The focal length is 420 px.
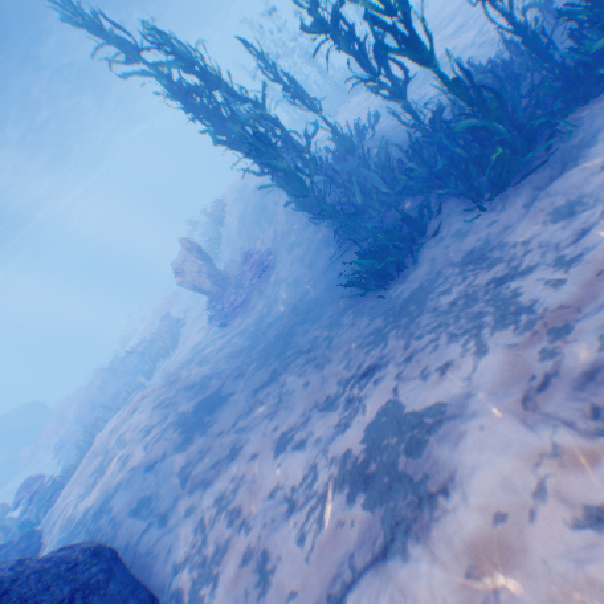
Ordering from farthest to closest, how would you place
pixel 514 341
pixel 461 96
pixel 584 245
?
pixel 461 96 → pixel 584 245 → pixel 514 341

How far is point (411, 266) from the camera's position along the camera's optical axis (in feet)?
24.2

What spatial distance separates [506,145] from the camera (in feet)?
21.4

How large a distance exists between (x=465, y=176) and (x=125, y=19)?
27607 mm

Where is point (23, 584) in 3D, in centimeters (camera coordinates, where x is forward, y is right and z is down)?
(493, -286, 292)

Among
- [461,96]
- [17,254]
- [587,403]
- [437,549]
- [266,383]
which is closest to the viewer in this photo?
[587,403]

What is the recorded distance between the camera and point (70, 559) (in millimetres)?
5575

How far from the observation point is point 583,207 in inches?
192

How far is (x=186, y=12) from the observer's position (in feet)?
114

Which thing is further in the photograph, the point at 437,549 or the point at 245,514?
the point at 245,514

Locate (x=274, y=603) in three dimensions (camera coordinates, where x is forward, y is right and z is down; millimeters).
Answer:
(4068, -216, 2713)

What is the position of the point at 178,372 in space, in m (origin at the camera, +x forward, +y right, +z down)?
(11.80, -3.21, 1.84)

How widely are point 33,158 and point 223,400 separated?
2986 centimetres

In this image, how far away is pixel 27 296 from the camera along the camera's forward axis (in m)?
71.9

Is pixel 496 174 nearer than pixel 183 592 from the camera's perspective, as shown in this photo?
No

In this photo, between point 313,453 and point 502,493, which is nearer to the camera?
point 502,493

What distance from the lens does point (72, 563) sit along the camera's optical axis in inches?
218

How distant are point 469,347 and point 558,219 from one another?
7.82 ft

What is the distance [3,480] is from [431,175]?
3681 centimetres

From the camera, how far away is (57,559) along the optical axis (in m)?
5.50

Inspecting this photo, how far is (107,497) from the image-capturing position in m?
8.14

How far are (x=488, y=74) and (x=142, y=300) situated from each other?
181ft

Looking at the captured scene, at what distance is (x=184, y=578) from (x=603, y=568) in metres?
4.88
